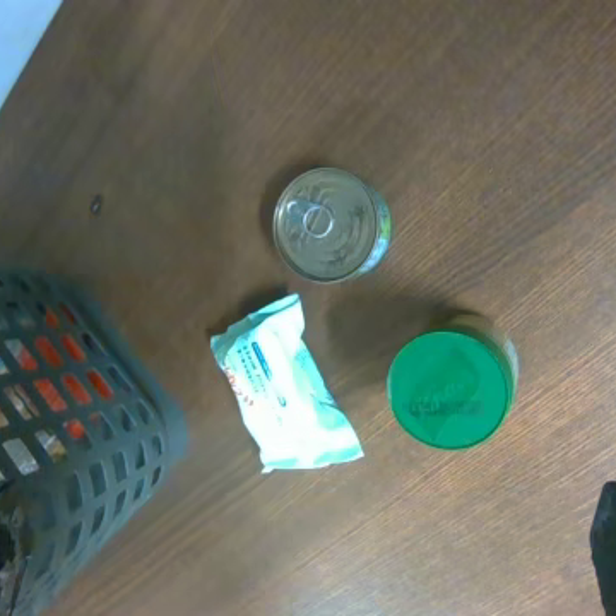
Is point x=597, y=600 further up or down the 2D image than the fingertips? Down.
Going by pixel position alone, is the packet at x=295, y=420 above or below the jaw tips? Above.
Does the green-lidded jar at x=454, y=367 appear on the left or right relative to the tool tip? Right.
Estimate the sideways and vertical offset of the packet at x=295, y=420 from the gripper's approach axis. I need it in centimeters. Left by 1.5cm, down by 15.9cm.
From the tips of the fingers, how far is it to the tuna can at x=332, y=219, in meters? 0.287m.
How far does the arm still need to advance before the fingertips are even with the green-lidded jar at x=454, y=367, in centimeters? 18.4cm.
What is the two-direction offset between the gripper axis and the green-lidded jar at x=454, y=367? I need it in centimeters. Right by 7.3cm, down by 8.1cm.
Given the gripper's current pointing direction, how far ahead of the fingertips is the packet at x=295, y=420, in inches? 9.6in.
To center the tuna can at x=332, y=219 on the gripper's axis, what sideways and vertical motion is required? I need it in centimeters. Right by 1.0cm, down by 2.9cm.
